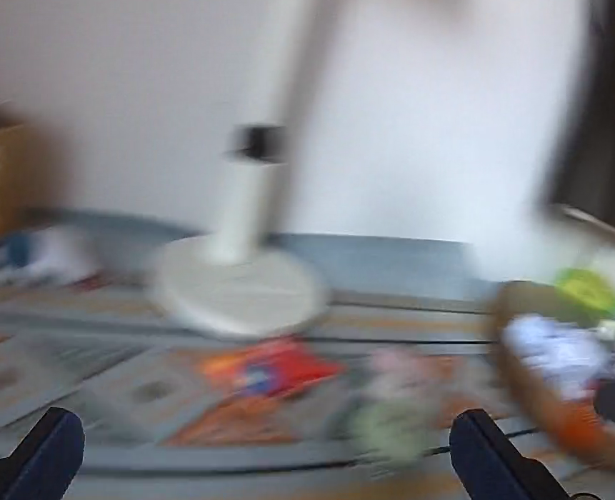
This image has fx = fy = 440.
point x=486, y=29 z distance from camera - 460 millimeters
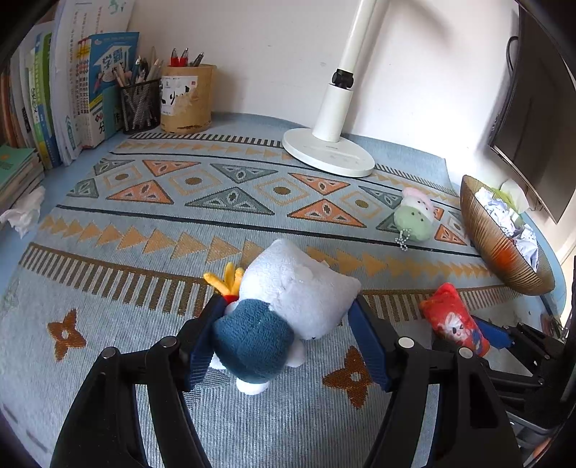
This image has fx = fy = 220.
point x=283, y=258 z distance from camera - 105 millimeters
